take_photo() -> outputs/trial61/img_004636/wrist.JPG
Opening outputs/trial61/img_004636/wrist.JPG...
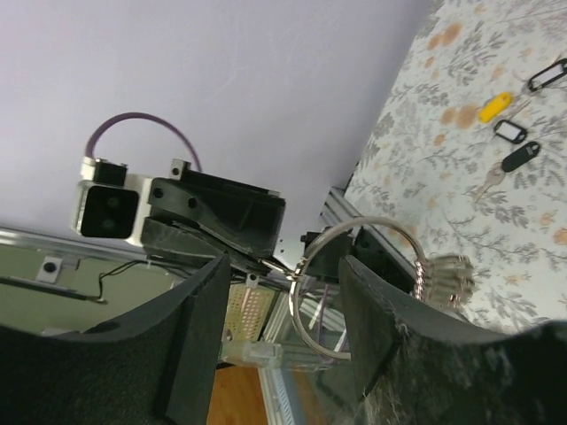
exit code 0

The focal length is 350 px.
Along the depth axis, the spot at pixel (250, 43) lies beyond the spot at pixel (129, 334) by 62.0cm.
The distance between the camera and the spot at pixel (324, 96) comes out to 76.1cm.
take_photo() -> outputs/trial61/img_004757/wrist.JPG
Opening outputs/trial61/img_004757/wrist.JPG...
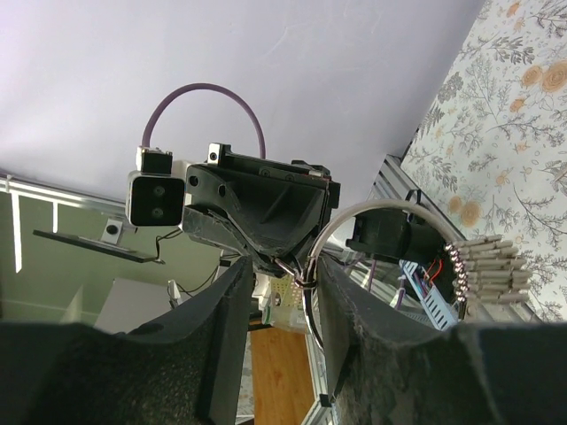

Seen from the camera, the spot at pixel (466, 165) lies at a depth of 54.4cm.
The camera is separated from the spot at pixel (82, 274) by 256.5cm.
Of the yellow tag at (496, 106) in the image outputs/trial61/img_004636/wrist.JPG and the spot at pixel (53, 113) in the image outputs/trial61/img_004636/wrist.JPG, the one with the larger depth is the spot at pixel (53, 113) in the image outputs/trial61/img_004636/wrist.JPG.
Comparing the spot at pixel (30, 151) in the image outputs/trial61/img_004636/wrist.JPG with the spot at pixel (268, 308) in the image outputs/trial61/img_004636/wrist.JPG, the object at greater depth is the spot at pixel (268, 308) in the image outputs/trial61/img_004636/wrist.JPG.
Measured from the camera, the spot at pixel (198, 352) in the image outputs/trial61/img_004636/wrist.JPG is 9.4cm away.
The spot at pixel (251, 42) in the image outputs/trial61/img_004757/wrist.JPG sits 66.0cm from the camera.
